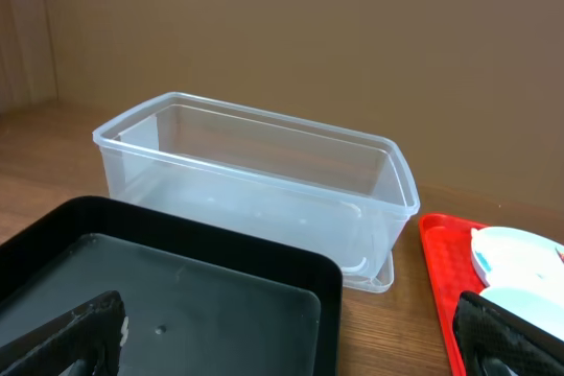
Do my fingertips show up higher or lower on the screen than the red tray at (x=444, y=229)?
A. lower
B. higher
A. lower

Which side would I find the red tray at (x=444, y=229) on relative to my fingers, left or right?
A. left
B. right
B. right

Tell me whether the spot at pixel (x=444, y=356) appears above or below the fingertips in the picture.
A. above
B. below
B. below

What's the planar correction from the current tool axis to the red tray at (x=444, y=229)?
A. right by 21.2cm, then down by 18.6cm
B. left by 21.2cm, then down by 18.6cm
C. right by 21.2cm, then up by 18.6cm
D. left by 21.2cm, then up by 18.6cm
A. right by 21.2cm, then down by 18.6cm

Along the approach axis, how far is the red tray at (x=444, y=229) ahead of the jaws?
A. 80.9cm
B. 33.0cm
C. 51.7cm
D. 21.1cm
B. 33.0cm

